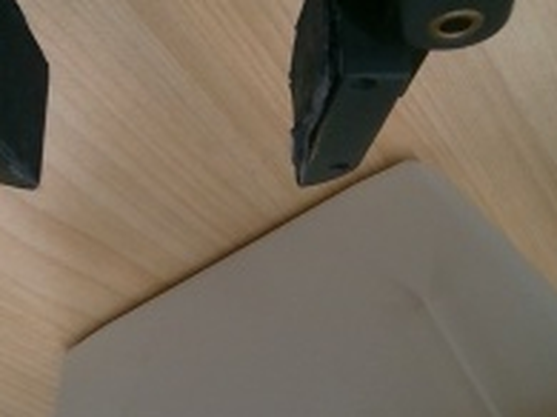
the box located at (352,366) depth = 6.2 inches.
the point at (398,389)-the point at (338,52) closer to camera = The point at (338,52).
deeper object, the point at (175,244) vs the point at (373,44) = The point at (175,244).
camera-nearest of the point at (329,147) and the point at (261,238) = The point at (329,147).
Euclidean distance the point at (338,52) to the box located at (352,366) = 4.1 inches.
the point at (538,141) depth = 8.9 inches.
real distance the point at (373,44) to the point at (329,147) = 0.9 inches.
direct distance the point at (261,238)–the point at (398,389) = 3.2 inches.
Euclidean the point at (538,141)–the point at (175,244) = 5.2 inches.
